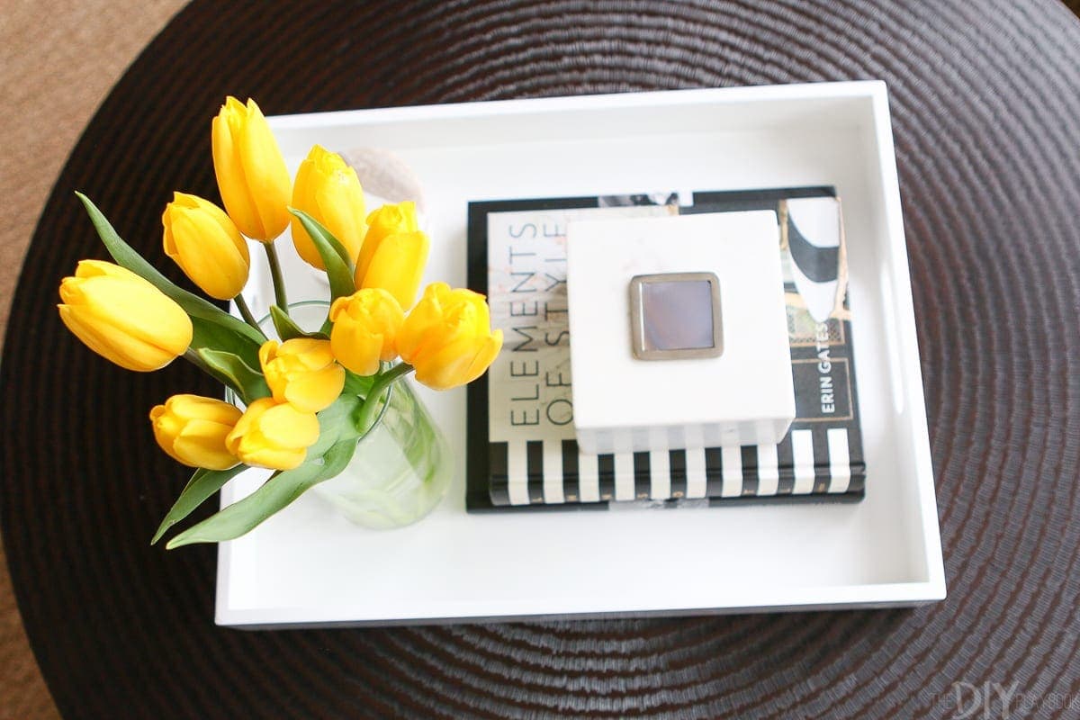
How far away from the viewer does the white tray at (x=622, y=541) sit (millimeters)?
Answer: 916 millimeters
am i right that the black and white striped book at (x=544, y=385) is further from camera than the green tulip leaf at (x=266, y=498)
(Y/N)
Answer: Y
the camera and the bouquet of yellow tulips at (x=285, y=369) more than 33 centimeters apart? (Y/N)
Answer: Y
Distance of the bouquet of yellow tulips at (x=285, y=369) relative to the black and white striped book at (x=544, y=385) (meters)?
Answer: 0.305 meters
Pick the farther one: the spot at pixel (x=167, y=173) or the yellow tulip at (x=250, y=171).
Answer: the spot at pixel (x=167, y=173)
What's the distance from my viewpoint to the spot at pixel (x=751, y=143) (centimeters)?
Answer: 98.3 centimeters
